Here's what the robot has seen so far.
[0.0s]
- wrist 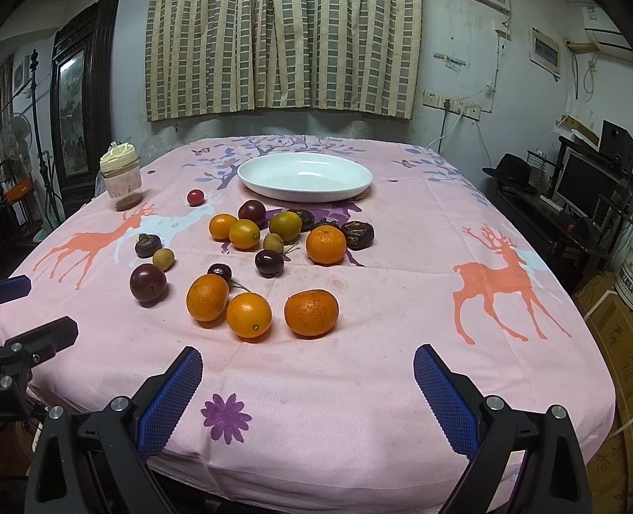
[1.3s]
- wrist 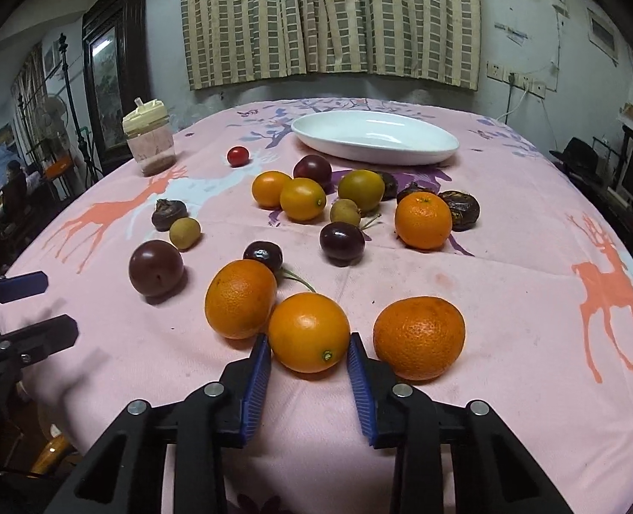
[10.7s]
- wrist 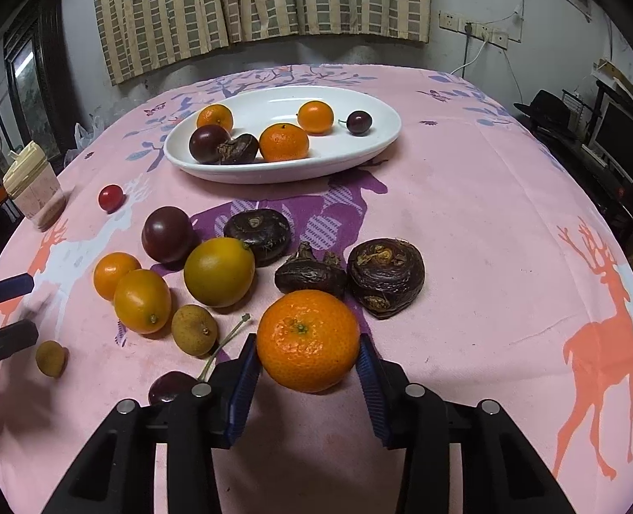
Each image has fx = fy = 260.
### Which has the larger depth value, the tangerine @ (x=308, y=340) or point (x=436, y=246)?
point (x=436, y=246)

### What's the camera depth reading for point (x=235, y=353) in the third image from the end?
18.5 centimeters

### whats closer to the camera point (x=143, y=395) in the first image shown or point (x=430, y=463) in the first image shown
point (x=143, y=395) in the first image shown

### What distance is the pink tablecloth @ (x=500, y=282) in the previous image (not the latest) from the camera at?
15.5 centimeters

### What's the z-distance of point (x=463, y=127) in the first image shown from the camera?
114.6 centimeters

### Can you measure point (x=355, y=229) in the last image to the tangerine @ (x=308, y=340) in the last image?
10.2 centimeters

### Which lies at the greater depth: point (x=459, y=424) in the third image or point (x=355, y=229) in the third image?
point (x=355, y=229) in the third image

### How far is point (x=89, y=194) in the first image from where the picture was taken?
115.9 centimeters

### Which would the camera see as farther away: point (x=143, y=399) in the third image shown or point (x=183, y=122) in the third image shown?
point (x=183, y=122) in the third image shown

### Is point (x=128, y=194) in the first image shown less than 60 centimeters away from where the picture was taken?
yes

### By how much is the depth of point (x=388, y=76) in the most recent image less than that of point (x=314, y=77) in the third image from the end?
57.3 centimeters

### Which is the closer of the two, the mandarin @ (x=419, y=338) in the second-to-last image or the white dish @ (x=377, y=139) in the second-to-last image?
the mandarin

